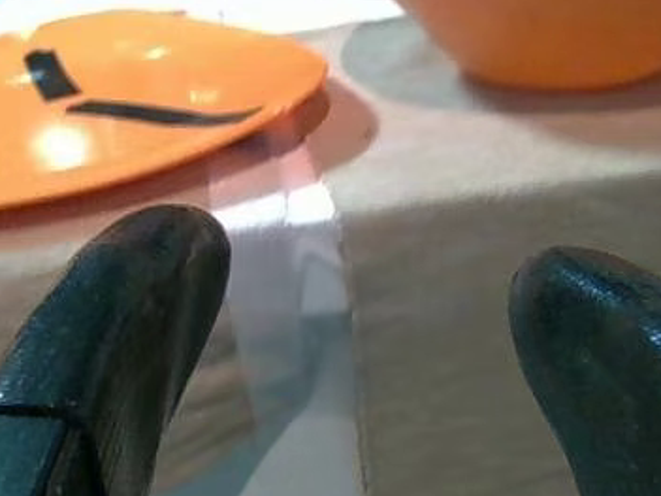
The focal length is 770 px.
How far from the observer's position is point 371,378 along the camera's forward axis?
10.42 inches

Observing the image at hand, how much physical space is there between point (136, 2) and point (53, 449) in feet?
1.723

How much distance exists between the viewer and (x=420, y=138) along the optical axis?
0.891 ft

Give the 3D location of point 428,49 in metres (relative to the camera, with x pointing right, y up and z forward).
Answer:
(0.047, 0.095, 0.364)

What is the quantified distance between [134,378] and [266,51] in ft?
0.920

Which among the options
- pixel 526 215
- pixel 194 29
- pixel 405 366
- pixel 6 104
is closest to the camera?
pixel 526 215

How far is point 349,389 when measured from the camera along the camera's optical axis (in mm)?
272

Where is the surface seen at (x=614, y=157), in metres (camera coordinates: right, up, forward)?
(0.091, 0.029, 0.246)

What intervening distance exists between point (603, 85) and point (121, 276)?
259 mm

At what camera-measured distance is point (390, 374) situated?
265 mm

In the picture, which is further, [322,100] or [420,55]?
[420,55]

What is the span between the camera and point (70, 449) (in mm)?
62

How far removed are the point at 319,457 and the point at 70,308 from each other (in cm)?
23.1

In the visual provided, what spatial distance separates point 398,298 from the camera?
24.6 cm

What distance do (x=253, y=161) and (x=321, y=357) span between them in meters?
0.071

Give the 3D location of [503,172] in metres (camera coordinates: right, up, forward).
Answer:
(0.055, 0.024, 0.243)

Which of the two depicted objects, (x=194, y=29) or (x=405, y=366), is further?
(x=194, y=29)

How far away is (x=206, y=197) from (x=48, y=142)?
8.6cm

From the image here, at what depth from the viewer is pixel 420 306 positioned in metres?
0.249

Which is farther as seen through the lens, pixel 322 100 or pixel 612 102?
pixel 322 100

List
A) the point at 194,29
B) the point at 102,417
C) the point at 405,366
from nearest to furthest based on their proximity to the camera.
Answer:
the point at 102,417 → the point at 405,366 → the point at 194,29

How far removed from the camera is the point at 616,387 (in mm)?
79

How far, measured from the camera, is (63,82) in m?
0.355
